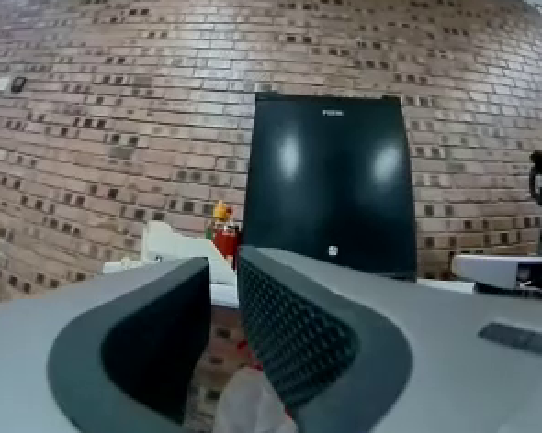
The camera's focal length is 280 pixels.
distance from camera to the spot at pixel 221,28 = 113.8 cm.
straight-line distance the spot at pixel 239,99 to the spot at pixel 421,114 = 82.2 cm.
distance the spot at pixel 322,39 to the spot at pixel 57,208 = 146.5 cm.
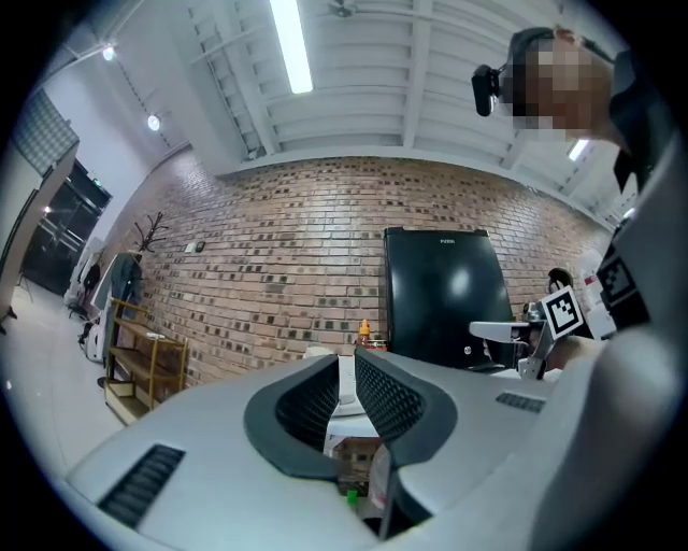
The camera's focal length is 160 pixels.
distance from camera to the spot at pixel 358,165 = 132.4 cm.
straight-line distance the spot at pixel 312,213 to the spot at pixel 269,246 = 38.1 cm.
distance the spot at pixel 409,318 to the spot at pixel 309,343 = 54.9 cm.
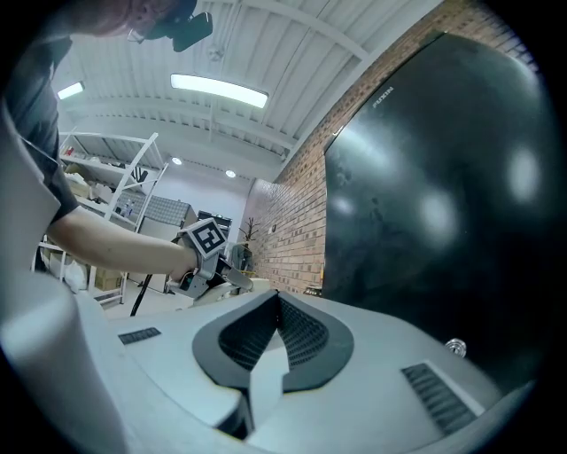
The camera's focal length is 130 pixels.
distance from camera to the spot at pixel 358,208 = 18.9 cm.
straight-line distance the spot at pixel 213,193 to the spot at pixel 358,208 = 578.1 cm.
distance the spot at pixel 332,282 to the spot at pixel 377,255 = 9.1 cm.
